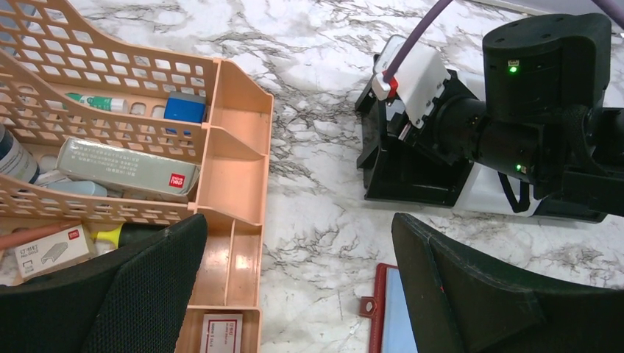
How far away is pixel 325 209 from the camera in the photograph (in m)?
0.394

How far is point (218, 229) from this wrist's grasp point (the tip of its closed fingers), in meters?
0.200

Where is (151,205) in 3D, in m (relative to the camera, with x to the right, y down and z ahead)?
(-0.139, 0.021, 0.269)

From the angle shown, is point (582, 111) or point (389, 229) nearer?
point (582, 111)

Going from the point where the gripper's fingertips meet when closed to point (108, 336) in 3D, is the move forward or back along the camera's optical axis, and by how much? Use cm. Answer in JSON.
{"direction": "back", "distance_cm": 7.3}

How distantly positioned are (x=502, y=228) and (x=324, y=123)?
29.0 centimetres

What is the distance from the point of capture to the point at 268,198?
38.1 centimetres

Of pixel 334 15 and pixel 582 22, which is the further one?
pixel 334 15

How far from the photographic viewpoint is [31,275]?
0.282 metres

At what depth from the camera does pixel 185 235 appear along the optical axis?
0.401ft

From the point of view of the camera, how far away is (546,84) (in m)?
0.212

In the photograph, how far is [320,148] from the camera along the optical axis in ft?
1.393

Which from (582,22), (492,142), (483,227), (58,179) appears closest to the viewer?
(582,22)

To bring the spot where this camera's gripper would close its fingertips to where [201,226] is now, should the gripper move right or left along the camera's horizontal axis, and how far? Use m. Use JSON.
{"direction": "left", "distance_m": 0.043}

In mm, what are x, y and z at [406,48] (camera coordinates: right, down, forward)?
(74, -107, 257)

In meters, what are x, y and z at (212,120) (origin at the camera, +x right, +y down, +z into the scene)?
(-0.101, -0.059, 0.312)

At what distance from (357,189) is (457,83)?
17.0cm

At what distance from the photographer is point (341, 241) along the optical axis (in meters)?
0.383

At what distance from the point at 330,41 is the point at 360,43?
5.2cm

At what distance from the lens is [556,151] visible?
23.8 cm

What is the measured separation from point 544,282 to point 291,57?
458 millimetres

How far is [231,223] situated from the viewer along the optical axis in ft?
1.023

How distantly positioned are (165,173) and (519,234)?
0.465m

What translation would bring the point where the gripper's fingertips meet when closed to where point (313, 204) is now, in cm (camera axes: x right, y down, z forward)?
(0.5, 1.1, 24.3)

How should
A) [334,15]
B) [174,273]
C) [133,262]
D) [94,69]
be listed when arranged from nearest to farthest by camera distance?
[133,262]
[174,273]
[94,69]
[334,15]

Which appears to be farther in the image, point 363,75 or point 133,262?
point 363,75

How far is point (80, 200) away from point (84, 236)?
0.213ft
